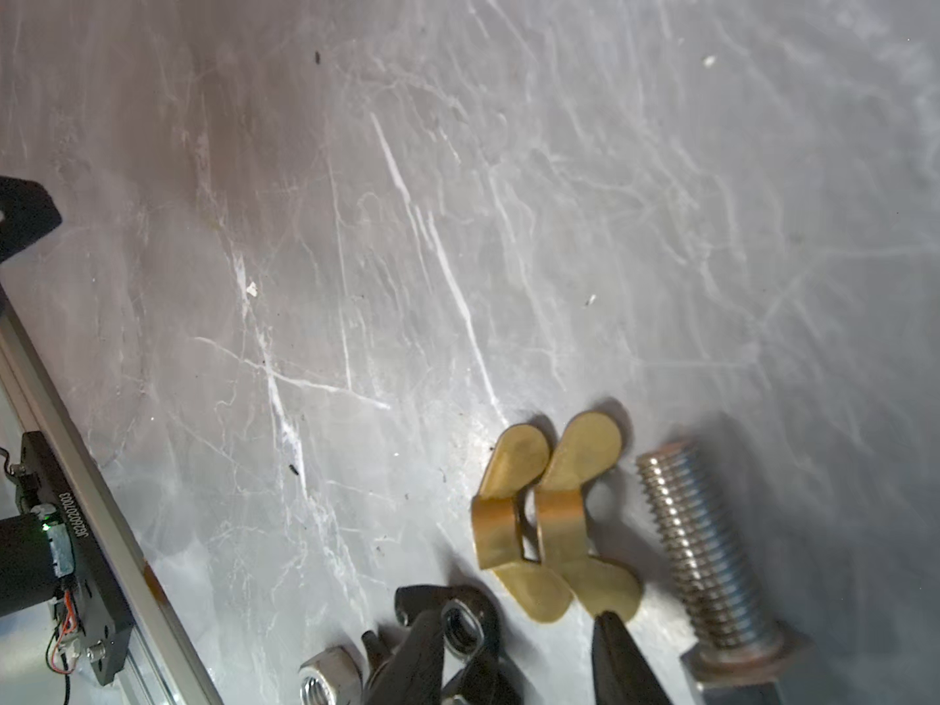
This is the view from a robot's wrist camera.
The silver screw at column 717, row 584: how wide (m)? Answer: The width across the silver screw at column 717, row 584 works out to 0.015 m.
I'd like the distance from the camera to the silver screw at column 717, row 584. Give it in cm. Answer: In this image, the depth of the silver screw at column 717, row 584 is roughly 8.7 cm.
